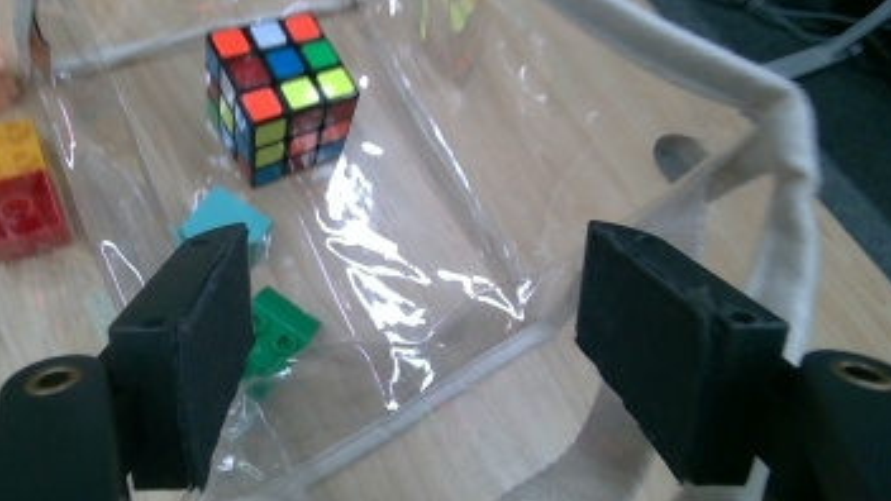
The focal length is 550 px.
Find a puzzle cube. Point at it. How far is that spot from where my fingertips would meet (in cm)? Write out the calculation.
Where the fingertips would meet: at (412, 252), depth ≈ 11.2 cm
Puzzle cube: at (282, 89), depth ≈ 25.2 cm
Forward = object depth - fingertip depth = 25.2 - 11.2 = 14.0 cm
Right of the fingertips ≈ -4.9 cm
Down from the fingertips ≈ -6.6 cm
Distance = √(forward² + right² + down²) = √(14.0² + (-4.9)² + (-6.6)²) = 16.2 cm
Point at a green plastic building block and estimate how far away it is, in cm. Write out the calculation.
Pixel: (284, 327)
Edge pixels: (280, 371), (288, 301)
Size in the image = √((288 - 280)² + (371 - 301)²) = 70 px
Real size ≈ 3.2 cm
Depth = focal length · real size / size in the image = 550 · 3.2 / 70 = 25.1 cm
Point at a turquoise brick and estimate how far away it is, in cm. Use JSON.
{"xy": [221, 211], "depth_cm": 24.8}
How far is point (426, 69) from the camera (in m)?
0.356
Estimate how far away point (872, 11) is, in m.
1.464
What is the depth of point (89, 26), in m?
0.312
